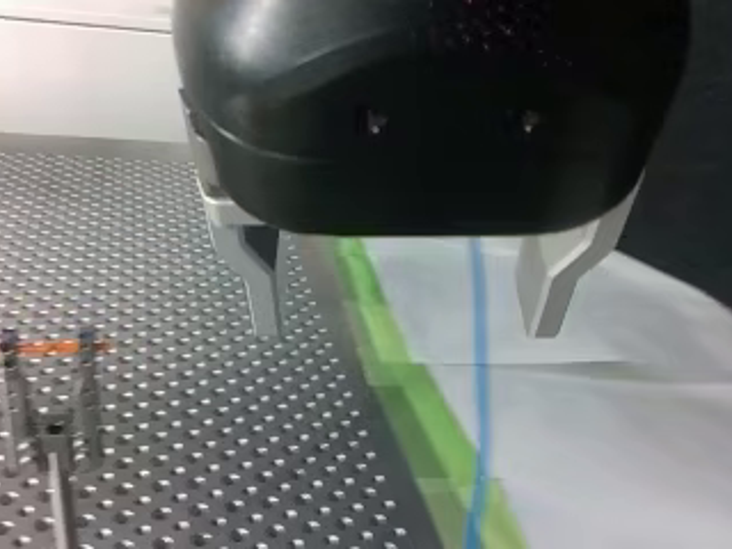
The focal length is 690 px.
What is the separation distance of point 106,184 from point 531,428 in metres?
0.503

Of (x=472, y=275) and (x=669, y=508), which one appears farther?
(x=472, y=275)

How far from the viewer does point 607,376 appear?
58.7 centimetres

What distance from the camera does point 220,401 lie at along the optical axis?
46.8cm

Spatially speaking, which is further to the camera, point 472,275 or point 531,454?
point 472,275

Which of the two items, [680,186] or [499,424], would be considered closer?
[499,424]

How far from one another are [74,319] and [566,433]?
374 millimetres

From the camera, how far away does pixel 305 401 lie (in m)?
0.482

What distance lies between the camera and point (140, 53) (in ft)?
4.031

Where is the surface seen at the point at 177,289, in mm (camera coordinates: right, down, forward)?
(-158, 12, 580)

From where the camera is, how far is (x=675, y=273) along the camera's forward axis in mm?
775

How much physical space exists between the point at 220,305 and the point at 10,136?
0.419 meters

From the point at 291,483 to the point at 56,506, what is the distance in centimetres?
16.3

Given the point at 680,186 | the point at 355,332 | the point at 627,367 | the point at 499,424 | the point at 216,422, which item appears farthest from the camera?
the point at 680,186

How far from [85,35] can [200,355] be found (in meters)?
0.903

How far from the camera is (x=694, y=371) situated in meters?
0.622

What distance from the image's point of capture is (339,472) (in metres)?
0.429

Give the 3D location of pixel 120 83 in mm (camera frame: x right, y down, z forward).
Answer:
(-436, -338, 1239)

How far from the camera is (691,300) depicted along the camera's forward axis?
744 mm

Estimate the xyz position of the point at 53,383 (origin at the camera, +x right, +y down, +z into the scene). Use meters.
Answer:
(-0.209, 0.073, 0.460)

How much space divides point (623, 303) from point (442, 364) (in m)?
0.272

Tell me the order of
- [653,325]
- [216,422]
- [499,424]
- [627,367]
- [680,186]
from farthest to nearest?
[680,186] > [653,325] > [627,367] > [499,424] > [216,422]

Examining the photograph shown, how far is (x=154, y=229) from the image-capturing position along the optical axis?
2.181 feet
